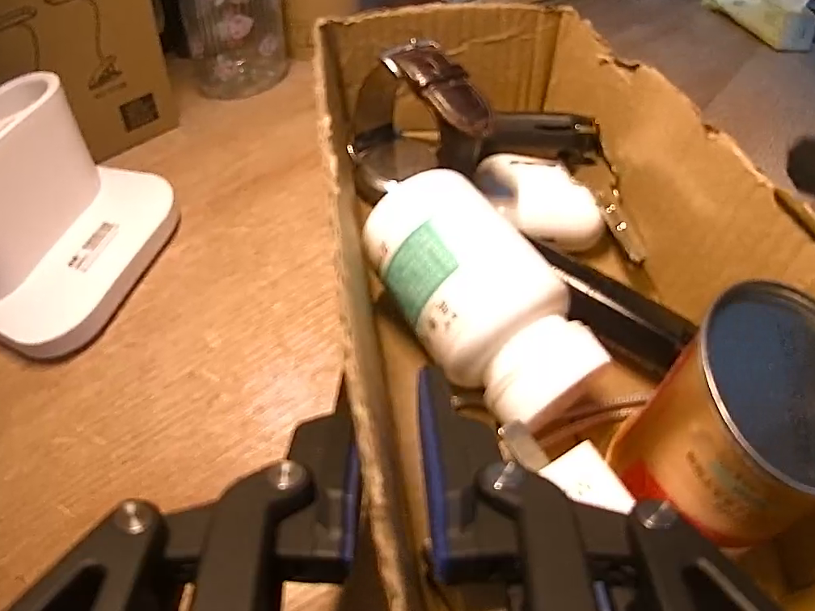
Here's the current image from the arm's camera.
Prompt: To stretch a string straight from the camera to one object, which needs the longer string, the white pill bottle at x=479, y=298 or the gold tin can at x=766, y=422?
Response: the white pill bottle

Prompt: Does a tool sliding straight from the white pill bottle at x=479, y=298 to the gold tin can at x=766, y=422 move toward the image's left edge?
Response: no

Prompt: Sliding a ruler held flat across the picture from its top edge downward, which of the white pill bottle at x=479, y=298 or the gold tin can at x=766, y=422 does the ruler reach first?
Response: the white pill bottle

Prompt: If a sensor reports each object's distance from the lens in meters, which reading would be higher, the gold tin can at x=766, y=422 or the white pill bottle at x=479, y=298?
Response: the white pill bottle

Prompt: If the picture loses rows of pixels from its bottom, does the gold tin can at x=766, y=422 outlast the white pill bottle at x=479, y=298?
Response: no

